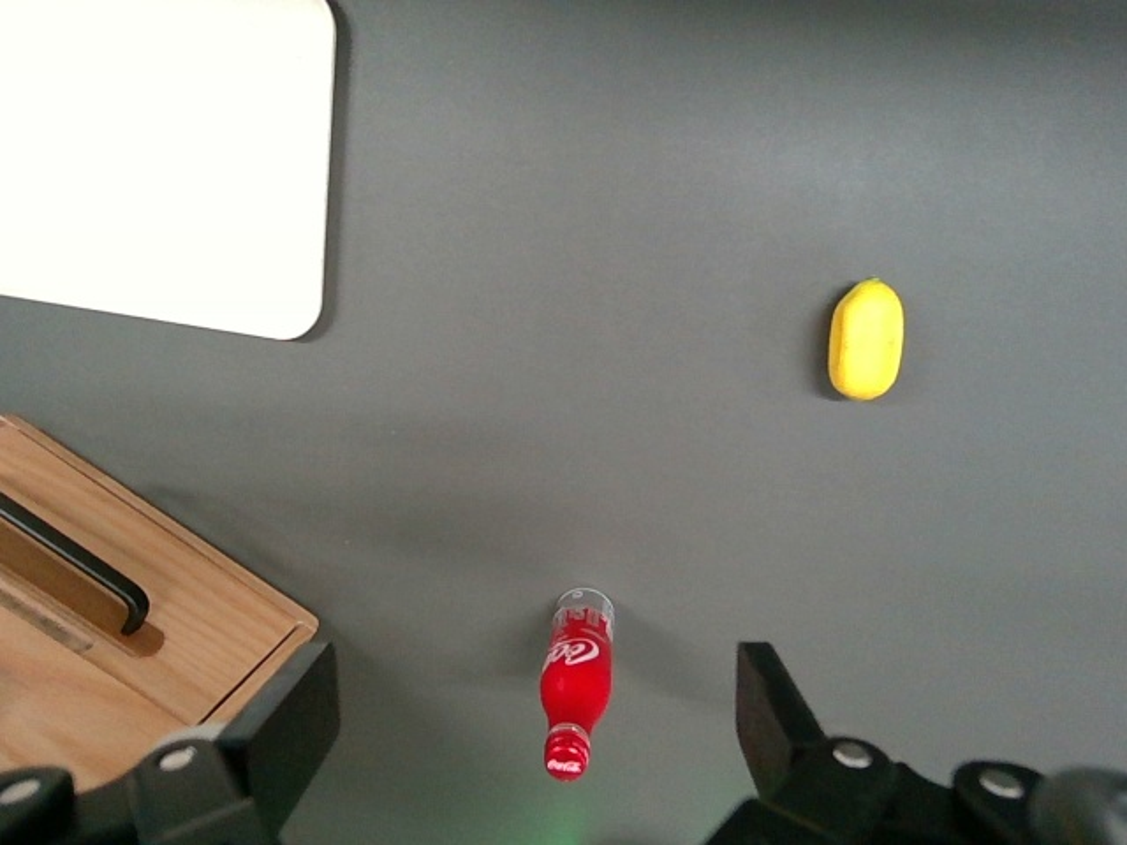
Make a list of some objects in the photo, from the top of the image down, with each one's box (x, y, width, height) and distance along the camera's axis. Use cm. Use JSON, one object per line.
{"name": "white rectangular board", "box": [0, 0, 336, 340], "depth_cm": 53.2}
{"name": "yellow oval object", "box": [828, 278, 75, 123], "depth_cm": 47.1}
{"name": "wooden drawer box", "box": [0, 417, 317, 372], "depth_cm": 44.2}
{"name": "red coca-cola bottle", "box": [541, 588, 74, 194], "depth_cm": 48.0}

